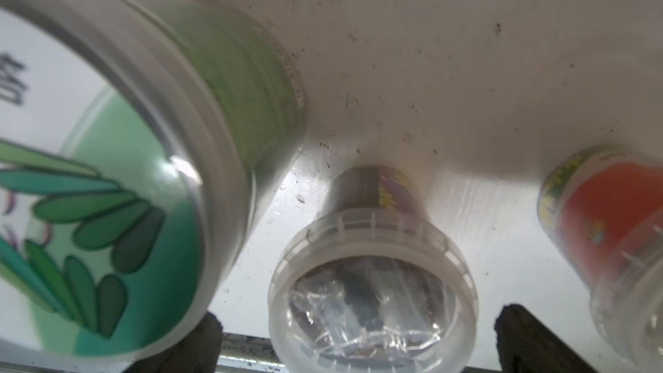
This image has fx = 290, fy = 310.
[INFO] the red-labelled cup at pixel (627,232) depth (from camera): 9 cm
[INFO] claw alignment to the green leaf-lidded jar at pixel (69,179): 5 cm to the left and 6 cm up
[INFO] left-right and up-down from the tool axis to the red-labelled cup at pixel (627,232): 9 cm to the right and 3 cm up
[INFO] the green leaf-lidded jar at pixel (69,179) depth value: 5 cm
